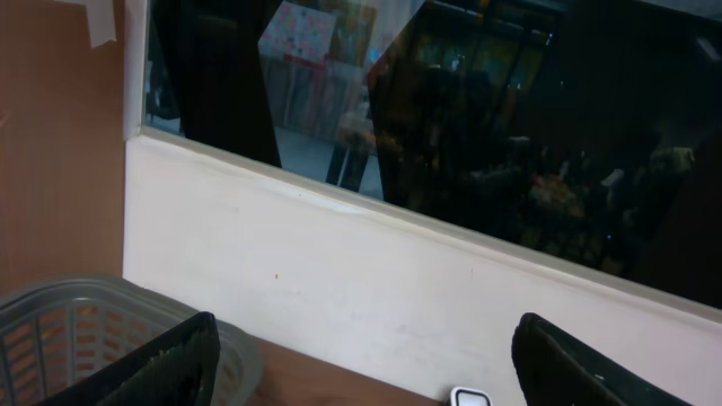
**Question:** Verify: the spot at (534, 46) has smaller depth from the camera than the spot at (191, 76). (yes/no)
**Answer:** Yes

**Question:** How far away does the spot at (211, 88) sit from the point where this was shot? No need to be exact. Write numbers in words.
**Answer:** Sixty-eight centimetres

**Question:** Report the depth value at the spot at (193, 338). No need to be exact. Write numbers in words.
**Answer:** Eight centimetres

**Question:** distance camera the spot at (379, 159)
No need to be exact. Write numbers in words.
**Answer:** Sixty-eight centimetres

**Question:** Please tell me the depth of the spot at (386, 331) as seen from the camera. No need to be exact. Write numbers in words.
**Answer:** Seventy-five centimetres

